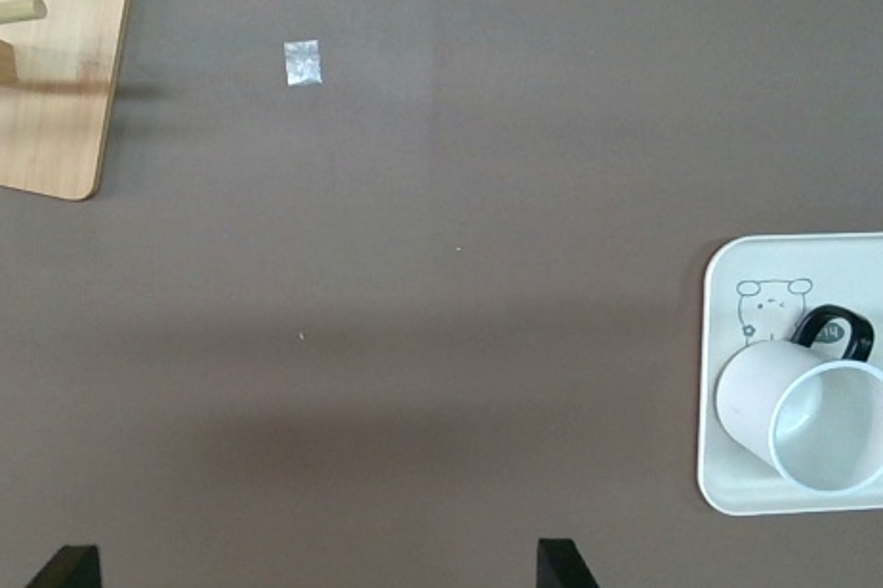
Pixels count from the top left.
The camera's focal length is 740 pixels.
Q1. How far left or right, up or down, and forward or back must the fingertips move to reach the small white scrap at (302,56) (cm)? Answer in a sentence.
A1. In gripper coordinates, the offset from the fingertips to the small white scrap at (302,56) is 3.8 centimetres to the left, 18.6 centimetres up and 36.9 centimetres forward.

